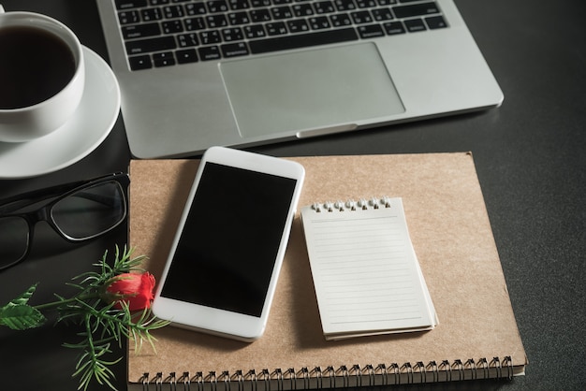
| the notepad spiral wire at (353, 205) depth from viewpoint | 744 mm |
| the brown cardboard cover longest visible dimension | 247 mm |
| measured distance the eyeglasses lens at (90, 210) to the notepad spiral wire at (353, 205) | 192 mm |
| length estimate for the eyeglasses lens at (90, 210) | 53 mm |
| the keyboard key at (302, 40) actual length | 88 mm |
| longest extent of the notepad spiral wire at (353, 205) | 57 mm |
